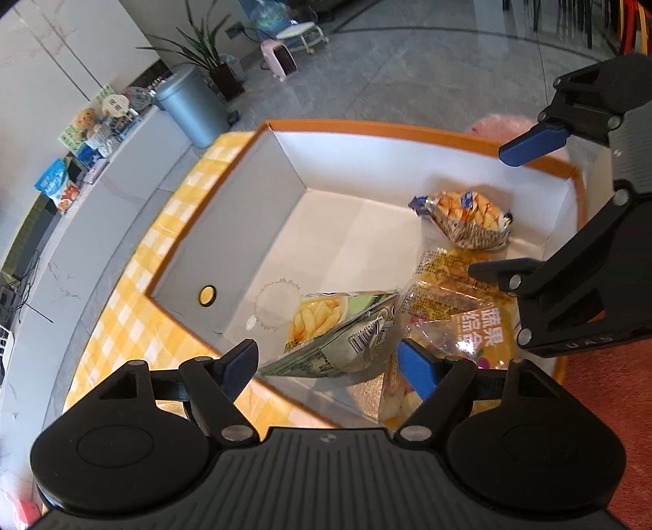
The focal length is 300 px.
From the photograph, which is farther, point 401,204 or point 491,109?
point 491,109

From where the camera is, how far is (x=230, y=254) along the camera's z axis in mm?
288

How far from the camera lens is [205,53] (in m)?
1.257

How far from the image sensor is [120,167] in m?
1.107

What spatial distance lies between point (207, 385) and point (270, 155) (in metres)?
0.267

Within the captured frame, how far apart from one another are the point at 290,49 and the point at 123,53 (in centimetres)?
101.1

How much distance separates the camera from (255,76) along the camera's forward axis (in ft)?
5.171

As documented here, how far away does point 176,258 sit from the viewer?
24.3cm

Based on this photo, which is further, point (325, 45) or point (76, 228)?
point (325, 45)

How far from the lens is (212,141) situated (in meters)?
1.317

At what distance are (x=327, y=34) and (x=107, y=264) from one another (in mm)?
1951

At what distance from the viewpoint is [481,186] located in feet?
0.718

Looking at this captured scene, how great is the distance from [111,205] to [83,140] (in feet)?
1.315

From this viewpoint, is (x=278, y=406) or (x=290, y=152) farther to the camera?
(x=290, y=152)

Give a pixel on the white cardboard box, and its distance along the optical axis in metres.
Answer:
(245, 228), 0.294 metres

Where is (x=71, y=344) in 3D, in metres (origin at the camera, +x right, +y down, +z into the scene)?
(-1.263, 0.354, 1.064)

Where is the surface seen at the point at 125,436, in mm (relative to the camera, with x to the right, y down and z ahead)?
(-45, 36, 49)

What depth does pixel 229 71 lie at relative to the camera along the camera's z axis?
4.554 ft
